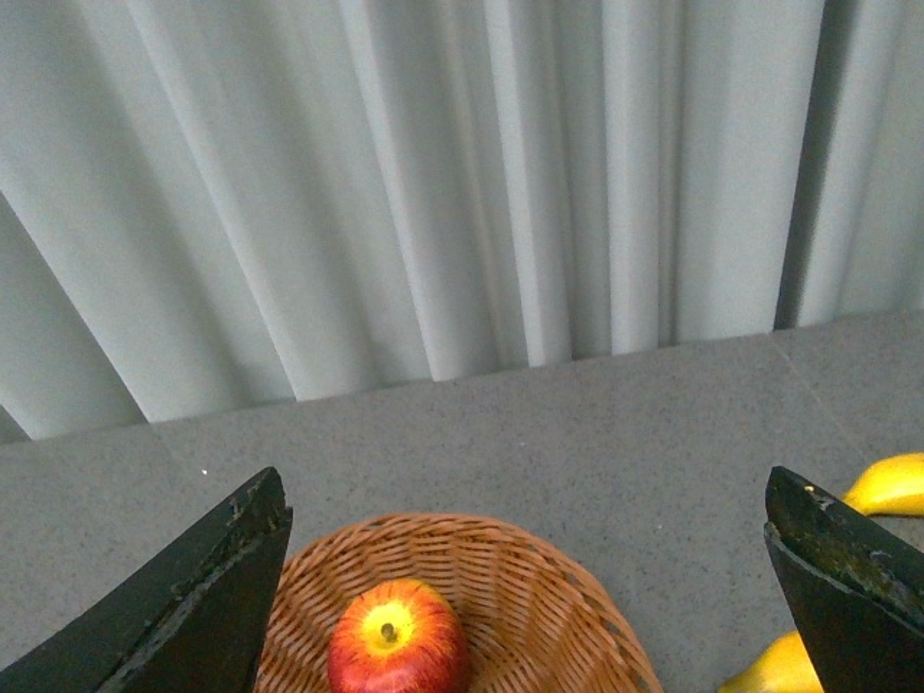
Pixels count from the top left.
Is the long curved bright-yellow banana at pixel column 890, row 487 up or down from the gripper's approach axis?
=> down
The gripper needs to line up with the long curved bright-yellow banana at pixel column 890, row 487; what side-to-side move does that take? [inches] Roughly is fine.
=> right 10 inches
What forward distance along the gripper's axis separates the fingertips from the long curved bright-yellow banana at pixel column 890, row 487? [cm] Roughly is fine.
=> 19 centimetres
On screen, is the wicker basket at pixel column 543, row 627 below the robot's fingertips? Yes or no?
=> yes
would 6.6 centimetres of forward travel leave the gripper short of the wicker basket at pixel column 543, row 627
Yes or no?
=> yes
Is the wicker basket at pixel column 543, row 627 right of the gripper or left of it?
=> right
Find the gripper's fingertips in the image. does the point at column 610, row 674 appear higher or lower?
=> lower
